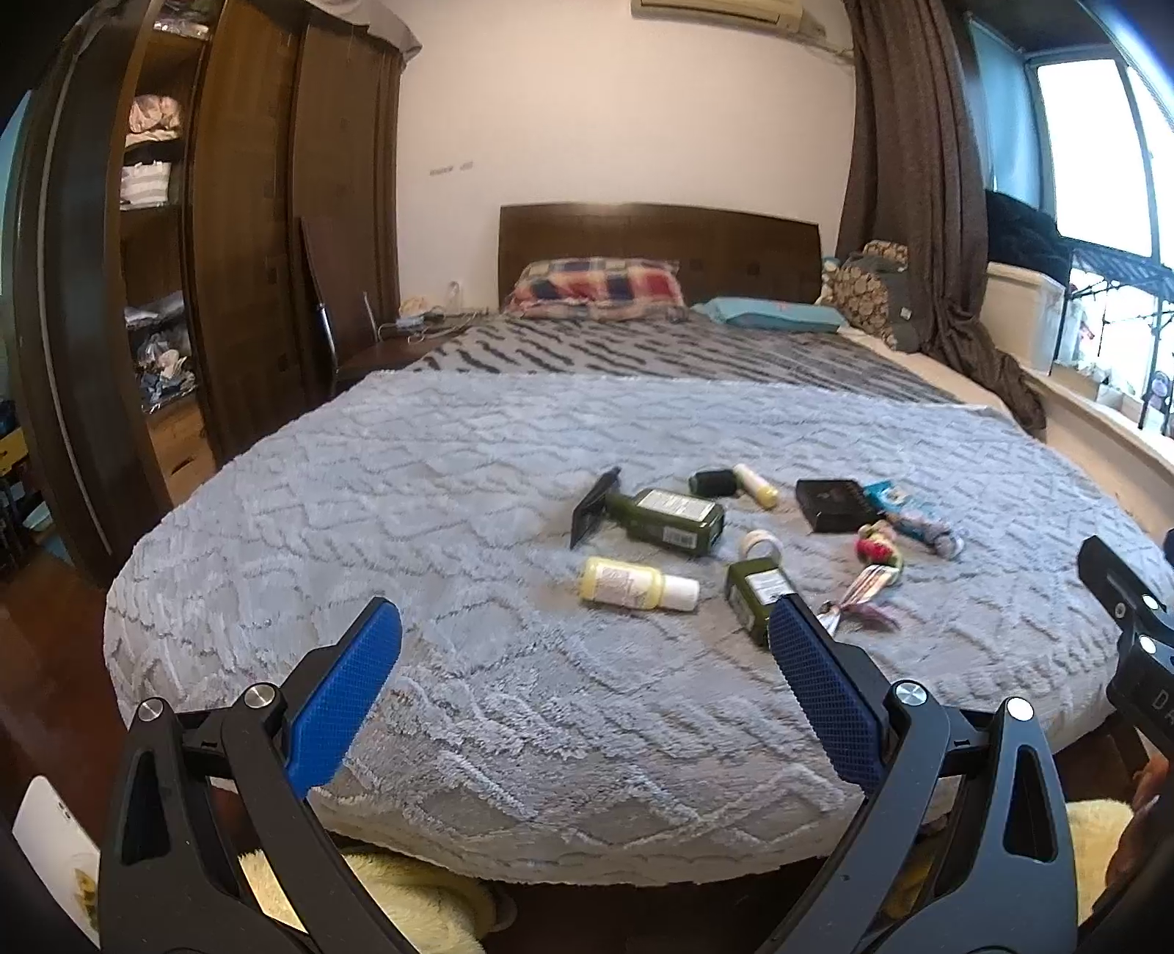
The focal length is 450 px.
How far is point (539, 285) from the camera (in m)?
1.531
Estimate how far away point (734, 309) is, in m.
1.504
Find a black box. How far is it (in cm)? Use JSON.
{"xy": [833, 505], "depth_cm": 38.0}
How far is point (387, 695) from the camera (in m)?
0.221
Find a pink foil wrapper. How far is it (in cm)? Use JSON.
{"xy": [866, 599], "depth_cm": 26.8}
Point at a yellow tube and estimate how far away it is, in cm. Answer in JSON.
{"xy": [756, 486], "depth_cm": 42.7}
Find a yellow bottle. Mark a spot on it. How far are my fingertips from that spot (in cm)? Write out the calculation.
Where the fingertips would meet: at (587, 590), depth ≈ 13.1 cm
Yellow bottle: at (635, 585), depth ≈ 28.9 cm
Ahead = object depth - fingertip depth = 28.9 - 13.1 = 15.8 cm
Right of the fingertips ≈ 3.1 cm
Down from the fingertips ≈ 3.9 cm
Straight-line distance = √(ahead² + right² + down²) = √(15.8² + 3.1² + 3.9²) = 16.6 cm
